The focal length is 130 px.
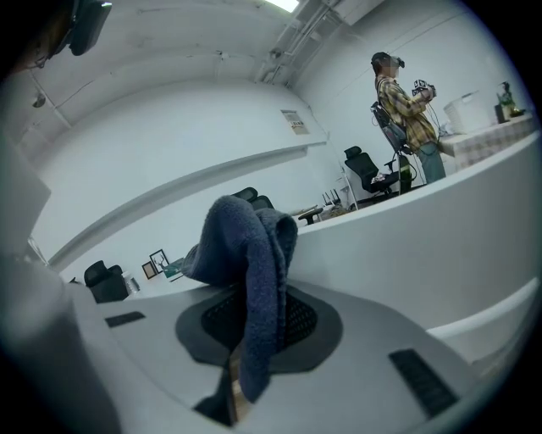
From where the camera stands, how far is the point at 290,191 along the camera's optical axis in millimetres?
1774

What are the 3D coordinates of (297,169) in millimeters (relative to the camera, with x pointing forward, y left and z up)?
(1892, -491, 732)

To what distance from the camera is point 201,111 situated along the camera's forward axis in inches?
47.56

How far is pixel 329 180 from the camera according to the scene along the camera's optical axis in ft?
7.00

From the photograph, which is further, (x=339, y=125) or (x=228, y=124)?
(x=339, y=125)

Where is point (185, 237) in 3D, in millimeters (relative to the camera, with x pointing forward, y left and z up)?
(1154, 794, -204)

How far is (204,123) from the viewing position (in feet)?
4.00

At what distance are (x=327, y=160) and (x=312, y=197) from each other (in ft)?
2.89

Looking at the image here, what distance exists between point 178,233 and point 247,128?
149.4 centimetres

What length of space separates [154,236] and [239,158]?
3.966ft

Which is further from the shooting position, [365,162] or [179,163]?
[365,162]

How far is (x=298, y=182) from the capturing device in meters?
1.86

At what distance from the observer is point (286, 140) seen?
5.646 ft

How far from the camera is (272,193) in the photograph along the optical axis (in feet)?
5.37

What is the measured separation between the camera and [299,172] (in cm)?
189.9

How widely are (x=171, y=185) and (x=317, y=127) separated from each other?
8.724 ft

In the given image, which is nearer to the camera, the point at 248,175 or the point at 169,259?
the point at 169,259

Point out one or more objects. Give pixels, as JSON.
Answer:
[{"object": "cloth", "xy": [253, 247]}]
